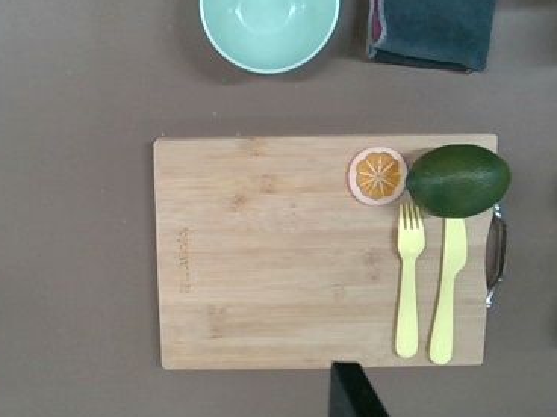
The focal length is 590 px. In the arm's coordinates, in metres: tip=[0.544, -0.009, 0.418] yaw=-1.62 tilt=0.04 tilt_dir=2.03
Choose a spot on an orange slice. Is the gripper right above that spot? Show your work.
Orange slice: pixel (377, 168)
Going straight down, the gripper lands at: (201, 167)
Error right in the picture ≈ 0.167 m
Error up in the picture ≈ -0.003 m
Picture right, in the arm's axes = (cos(yaw), sin(yaw)) = (cos(-1.62), sin(-1.62)) = (-0.049, -0.999)
Picture up, in the arm's axes = (-sin(yaw), cos(yaw)) = (0.999, -0.049)
Move = error right × picture right + error up × picture up = 0.167 × (-0.049, -0.999) + (-0.003) × (0.999, -0.049) = (-0.011, -0.167) m
Goal = tip + move = (0.544, -0.009) + (-0.011, -0.167) = (0.533, -0.176) m
Distance to move = √((-0.011)² + (-0.167)²) = 0.167 m
Lined up (within 0.02 m)? 0.167 ≥ 0.02, so no
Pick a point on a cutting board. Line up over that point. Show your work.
Cutting board: pixel (280, 269)
Going straight down, the gripper lands at: (201, 167)
Error right in the picture ≈ 0.076 m
Error up in the picture ≈ -0.104 m
Picture right, in the arm's axes = (cos(yaw), sin(yaw)) = (cos(-1.62), sin(-1.62)) = (-0.049, -0.999)
Picture up, in the arm's axes = (-sin(yaw), cos(yaw)) = (0.999, -0.049)
Move = error right × picture right + error up × picture up = 0.076 × (-0.049, -0.999) + (-0.104) × (0.999, -0.049) = (-0.108, -0.071) m
Goal = tip + move = (0.544, -0.009) + (-0.108, -0.071) = (0.436, -0.080) m
Distance to move = √((-0.108)² + (-0.071)²) = 0.129 m
Lined up already (within 0.02 m)? 0.129 ≥ 0.02, so no
